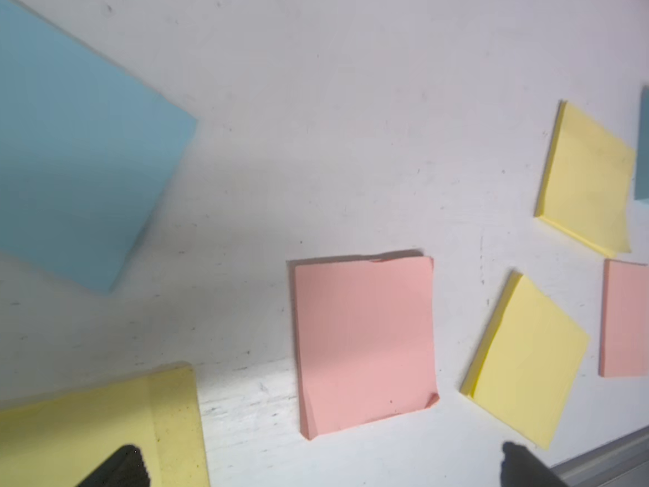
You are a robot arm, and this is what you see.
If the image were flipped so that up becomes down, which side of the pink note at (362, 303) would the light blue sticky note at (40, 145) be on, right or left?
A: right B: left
B: left
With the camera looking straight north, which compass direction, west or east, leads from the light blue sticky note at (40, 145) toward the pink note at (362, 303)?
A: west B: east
B: east
